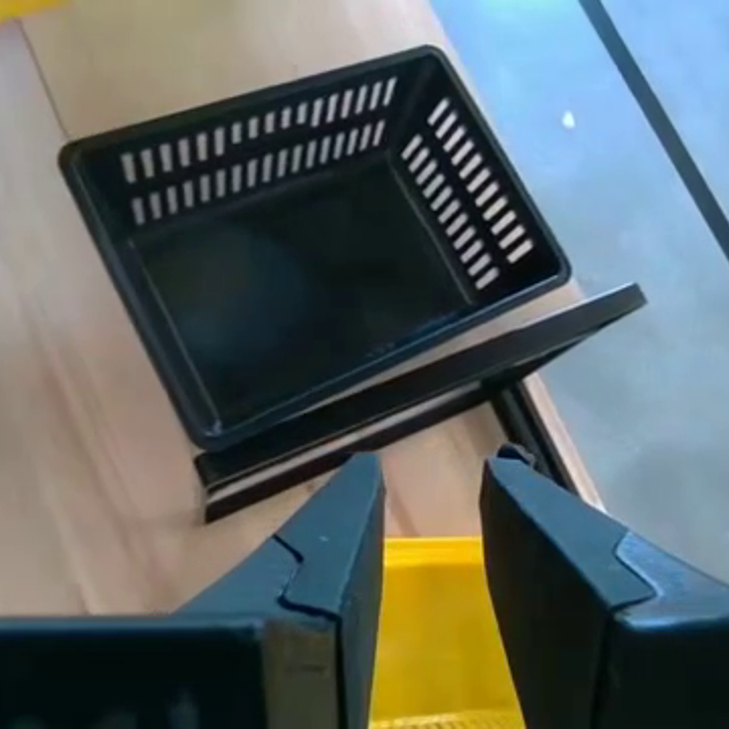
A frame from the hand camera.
The yellow basket at <440, 687> sits 38.6 centimetres from the camera.
The horizontal and vertical correction to target the yellow basket at <440, 687> is 2.7 centimetres right and 25.9 centimetres down.
My fingers reach the black basket at <318, 229> once I move 3.7 centimetres left, 0.8 centimetres up and 20.3 centimetres forward.
